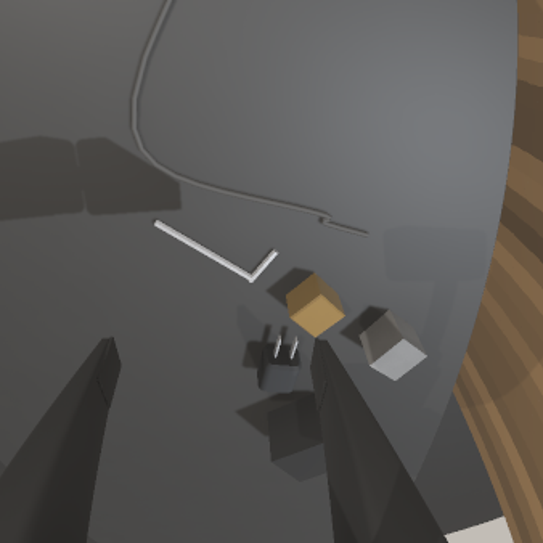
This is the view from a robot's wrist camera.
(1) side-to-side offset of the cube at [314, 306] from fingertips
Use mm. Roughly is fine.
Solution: right 59
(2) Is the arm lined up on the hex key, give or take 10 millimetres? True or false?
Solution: False
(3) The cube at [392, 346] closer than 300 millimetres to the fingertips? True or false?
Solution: True
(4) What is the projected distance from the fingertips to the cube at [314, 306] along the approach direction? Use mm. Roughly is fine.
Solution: 88
